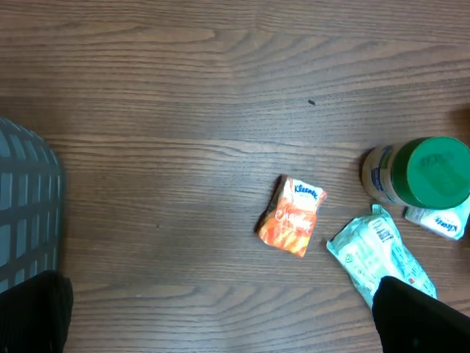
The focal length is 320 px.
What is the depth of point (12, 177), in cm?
22.7
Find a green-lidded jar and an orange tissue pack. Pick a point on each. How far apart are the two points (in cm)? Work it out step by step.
Green-lidded jar: pixel (420, 172), depth ≈ 27.8 cm
Orange tissue pack: pixel (288, 225), depth ≈ 32.8 cm
Difference across the image ≈ 11.9 cm
Depth difference = 32.8 − 27.8 = 5.0 cm
Straight-line distance = √(difference across the image² + depth difference²) = √(11.9² + 5.0²) = 12.9 cm
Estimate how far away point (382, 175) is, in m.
0.311
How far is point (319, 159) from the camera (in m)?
0.359
